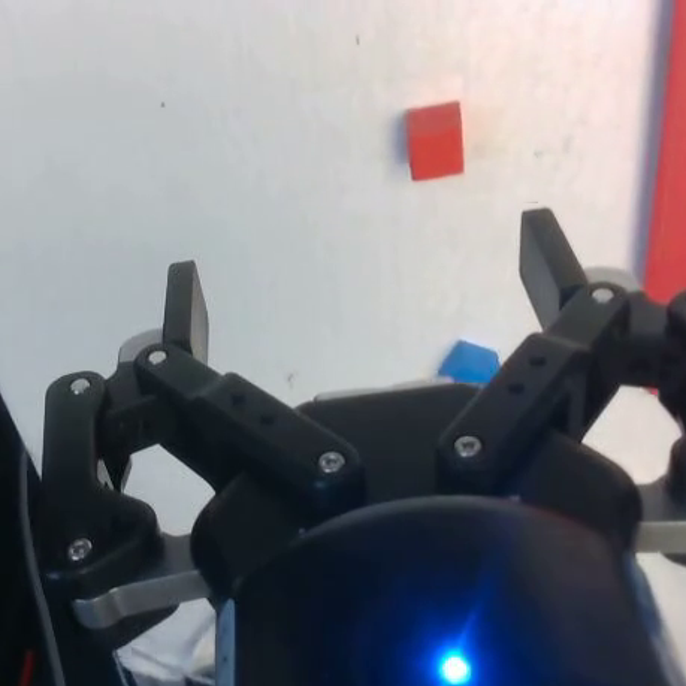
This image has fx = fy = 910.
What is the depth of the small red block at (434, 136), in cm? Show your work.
Actual size: about 3.8 cm
Opposite edges: (432, 107), (439, 177)
Size in pixels = sqrt((439 - 432)^2 + (177 - 107)^2) = 70 px
Depth = focal length * actual size / size in pixels = 910 * 3.8 / 70 = 49.4 cm
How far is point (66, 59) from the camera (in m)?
0.511
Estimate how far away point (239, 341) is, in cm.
64.4
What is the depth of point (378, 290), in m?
0.601
